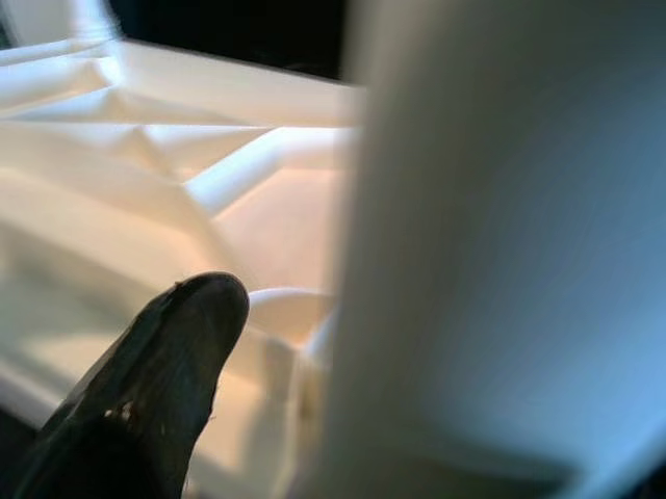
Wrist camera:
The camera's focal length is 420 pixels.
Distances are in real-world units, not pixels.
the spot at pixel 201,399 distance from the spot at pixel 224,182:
0.18 m
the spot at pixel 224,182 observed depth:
0.24 m
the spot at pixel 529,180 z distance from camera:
0.07 m
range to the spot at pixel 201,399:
0.07 m
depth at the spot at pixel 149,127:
0.28 m
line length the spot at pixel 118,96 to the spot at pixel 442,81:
0.35 m
